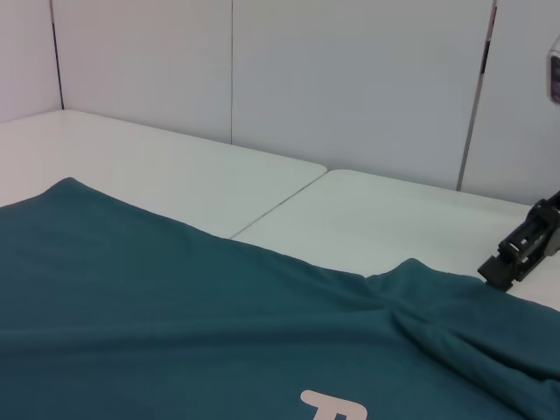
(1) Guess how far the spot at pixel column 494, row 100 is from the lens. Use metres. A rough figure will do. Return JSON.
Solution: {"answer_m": 0.71}
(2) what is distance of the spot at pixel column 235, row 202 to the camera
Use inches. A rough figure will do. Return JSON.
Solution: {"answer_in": 27}
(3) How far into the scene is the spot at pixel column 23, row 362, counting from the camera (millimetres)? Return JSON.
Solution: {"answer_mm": 392}
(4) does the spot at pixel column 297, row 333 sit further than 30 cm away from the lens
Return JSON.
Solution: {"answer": true}
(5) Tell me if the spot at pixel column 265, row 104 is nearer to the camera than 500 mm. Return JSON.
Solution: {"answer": false}
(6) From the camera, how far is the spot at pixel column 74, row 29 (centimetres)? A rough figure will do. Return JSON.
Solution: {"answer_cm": 100}
